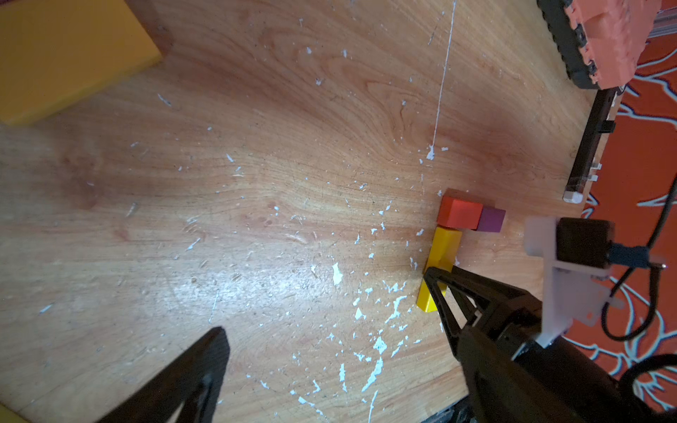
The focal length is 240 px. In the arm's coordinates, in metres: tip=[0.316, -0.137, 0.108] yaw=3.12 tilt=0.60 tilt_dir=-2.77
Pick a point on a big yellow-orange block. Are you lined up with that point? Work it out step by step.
Big yellow-orange block: at (65, 54)
Going straight down, the gripper lands at: (274, 252)
Error right in the image ≈ -0.078 m
Error up in the image ≈ 0.103 m
Image right, in the arm's axes = (cos(yaw), sin(yaw)) = (cos(3.12), sin(3.12)) = (-1.000, 0.022)
Image up, in the arm's axes = (-sin(yaw), cos(yaw)) = (-0.022, -1.000)
Move = error right × image right + error up × image up = -0.078 × (-1.000, 0.022) + 0.103 × (-0.022, -1.000) = (0.076, -0.105) m
Target = tip + move = (0.316, -0.137) + (0.076, -0.105) = (0.392, -0.242) m
Distance to move = √(0.076² + (-0.105)²) = 0.130 m
Lined up (within 0.02 m)? 0.130 ≥ 0.02, so no
